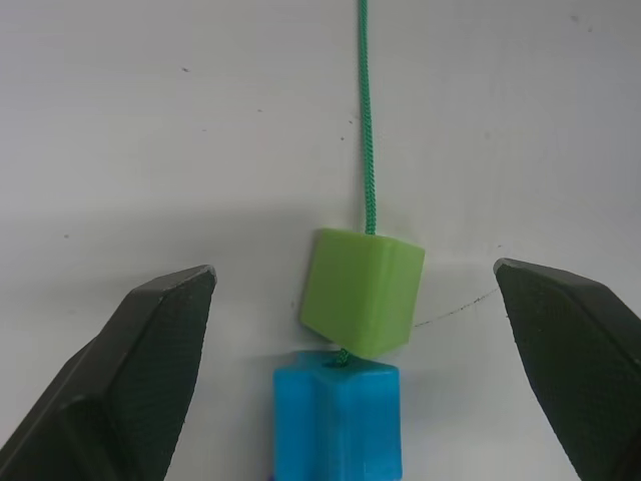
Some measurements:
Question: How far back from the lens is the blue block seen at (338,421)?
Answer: Around 94 mm.

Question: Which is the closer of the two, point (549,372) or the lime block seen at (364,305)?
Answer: Point (549,372).

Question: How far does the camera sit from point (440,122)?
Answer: Around 131 mm.

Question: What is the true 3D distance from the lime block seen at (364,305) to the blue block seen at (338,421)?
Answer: Around 28 mm.

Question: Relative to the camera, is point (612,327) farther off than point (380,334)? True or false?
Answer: False.

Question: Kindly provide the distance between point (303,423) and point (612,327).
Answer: Around 72 mm.

